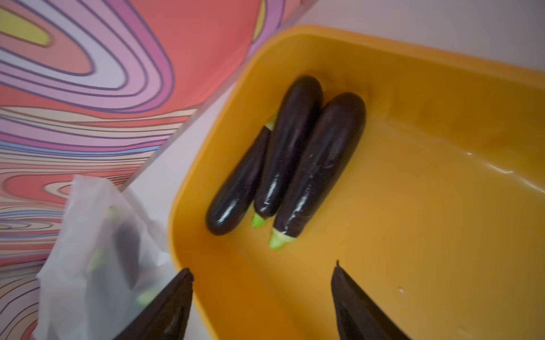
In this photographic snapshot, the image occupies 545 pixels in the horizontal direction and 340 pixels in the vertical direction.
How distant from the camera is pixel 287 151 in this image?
0.636 ft

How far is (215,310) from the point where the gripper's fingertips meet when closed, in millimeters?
111

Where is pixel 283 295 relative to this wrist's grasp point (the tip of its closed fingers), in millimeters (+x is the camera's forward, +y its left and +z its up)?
(108, -21, -75)

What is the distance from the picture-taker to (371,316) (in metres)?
0.065

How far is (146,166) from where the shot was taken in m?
0.397

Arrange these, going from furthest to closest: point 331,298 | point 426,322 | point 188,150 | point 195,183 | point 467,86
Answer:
point 188,150, point 195,183, point 331,298, point 426,322, point 467,86

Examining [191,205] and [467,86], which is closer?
[467,86]

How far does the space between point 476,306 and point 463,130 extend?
11.6cm

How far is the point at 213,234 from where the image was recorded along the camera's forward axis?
0.232m

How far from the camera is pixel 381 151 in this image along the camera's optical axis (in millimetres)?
176

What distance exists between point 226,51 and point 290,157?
0.208 m

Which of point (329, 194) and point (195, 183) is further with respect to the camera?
point (195, 183)

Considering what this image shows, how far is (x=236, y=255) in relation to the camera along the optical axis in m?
0.231

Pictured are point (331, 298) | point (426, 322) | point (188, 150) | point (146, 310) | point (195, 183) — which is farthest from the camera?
point (188, 150)

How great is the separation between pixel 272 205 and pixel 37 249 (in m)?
0.783

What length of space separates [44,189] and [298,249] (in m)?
0.527

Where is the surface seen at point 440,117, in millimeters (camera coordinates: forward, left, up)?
(142, -132, 36)

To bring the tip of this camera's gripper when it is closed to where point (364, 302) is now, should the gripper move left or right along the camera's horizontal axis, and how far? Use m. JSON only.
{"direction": "right", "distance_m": 0.037}

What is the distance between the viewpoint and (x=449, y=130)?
0.476ft

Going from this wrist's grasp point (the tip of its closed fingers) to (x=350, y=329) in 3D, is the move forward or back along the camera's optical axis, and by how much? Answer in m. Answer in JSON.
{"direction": "back", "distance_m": 0.018}

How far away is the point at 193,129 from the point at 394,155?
29.1 centimetres

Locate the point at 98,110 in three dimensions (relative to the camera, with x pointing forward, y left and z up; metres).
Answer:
(0.304, 0.261, 0.088)

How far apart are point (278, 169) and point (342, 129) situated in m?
0.070

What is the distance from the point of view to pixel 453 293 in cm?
14.1

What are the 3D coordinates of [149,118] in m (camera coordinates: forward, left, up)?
(0.347, 0.206, 0.087)

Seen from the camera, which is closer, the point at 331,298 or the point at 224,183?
the point at 331,298

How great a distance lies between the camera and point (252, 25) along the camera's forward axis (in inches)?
11.00
